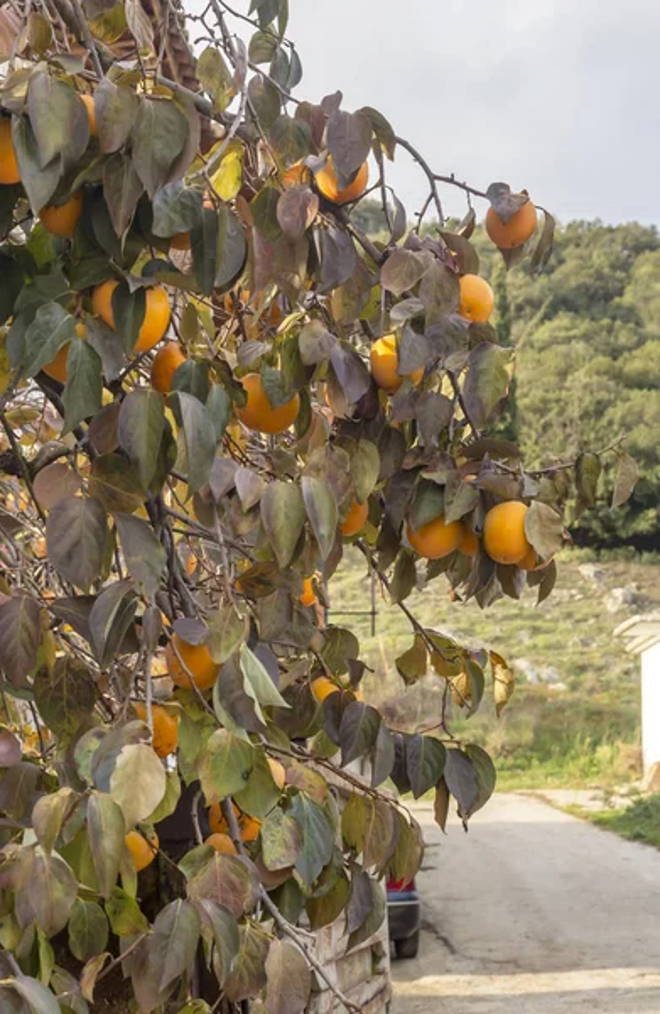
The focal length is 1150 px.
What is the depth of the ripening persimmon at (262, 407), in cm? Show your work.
Endpoints: (237, 409), (299, 409)
Physical span ≈ 6.4 cm
Span in pixels = 299 − 237 = 62 px
Depth = focal length × physical span ÷ span in pixels = 1150 × 6.4 ÷ 62 = 118.7 cm
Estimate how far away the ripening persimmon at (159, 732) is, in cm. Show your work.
Endpoints: (138, 702), (166, 758)
Physical span ≈ 6.1 cm
Span in pixels = √((166 − 138)² + (758 − 702)²) = 63 px
Depth = focal length × physical span ÷ span in pixels = 1150 × 6.1 ÷ 63 = 111.3 cm
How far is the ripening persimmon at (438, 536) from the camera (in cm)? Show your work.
Endpoints: (407, 537), (463, 537)
Physical span ≈ 5.7 cm
Span in pixels = 463 − 407 = 56 px
Depth = focal length × physical span ÷ span in pixels = 1150 × 5.7 ÷ 56 = 117.1 cm
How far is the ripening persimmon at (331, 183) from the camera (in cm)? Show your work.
Endpoints: (313, 180), (368, 180)
Physical span ≈ 5.9 cm
Span in pixels = 368 − 313 = 55 px
Depth = focal length × physical span ÷ span in pixels = 1150 × 5.9 ÷ 55 = 123.4 cm
